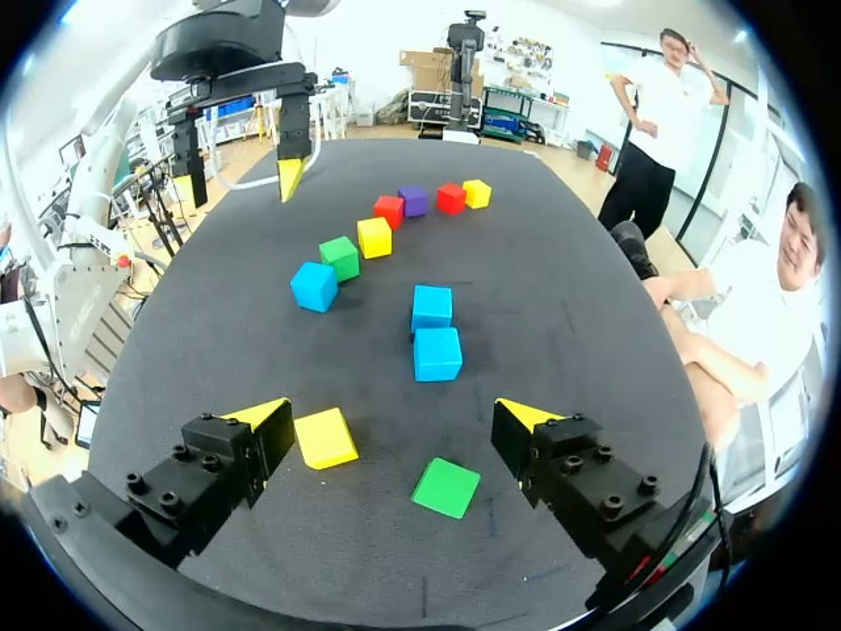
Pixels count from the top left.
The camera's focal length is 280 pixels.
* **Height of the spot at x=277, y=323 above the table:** 0 millimetres
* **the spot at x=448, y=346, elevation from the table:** 29 millimetres
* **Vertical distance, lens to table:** 192 millimetres
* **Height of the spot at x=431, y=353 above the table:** 28 millimetres
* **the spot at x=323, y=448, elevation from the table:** 30 millimetres
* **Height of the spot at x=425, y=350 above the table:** 28 millimetres
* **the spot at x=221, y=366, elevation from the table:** 0 millimetres
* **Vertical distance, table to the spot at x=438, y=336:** 28 millimetres
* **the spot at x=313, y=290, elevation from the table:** 27 millimetres
